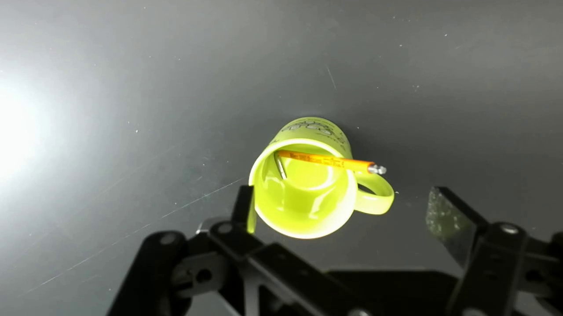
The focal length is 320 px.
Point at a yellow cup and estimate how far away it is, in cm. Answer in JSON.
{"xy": [303, 210], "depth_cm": 30.4}
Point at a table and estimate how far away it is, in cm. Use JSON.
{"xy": [110, 110], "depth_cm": 36.6}
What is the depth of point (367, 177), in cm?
31.5
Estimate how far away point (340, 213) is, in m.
0.27
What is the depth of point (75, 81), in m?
0.36
